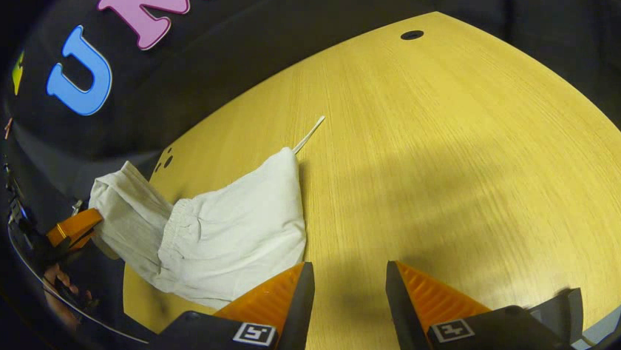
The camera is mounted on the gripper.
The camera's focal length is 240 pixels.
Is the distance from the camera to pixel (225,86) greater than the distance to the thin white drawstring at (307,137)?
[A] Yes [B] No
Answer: A
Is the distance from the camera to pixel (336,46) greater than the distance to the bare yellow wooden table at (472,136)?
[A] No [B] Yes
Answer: B
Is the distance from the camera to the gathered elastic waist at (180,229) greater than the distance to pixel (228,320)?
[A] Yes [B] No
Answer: A
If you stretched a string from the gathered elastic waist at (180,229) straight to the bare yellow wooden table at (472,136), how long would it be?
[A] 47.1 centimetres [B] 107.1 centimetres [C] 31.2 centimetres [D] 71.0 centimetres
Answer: A
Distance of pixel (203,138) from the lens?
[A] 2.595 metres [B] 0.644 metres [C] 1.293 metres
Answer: B
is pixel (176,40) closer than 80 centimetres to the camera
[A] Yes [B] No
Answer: A
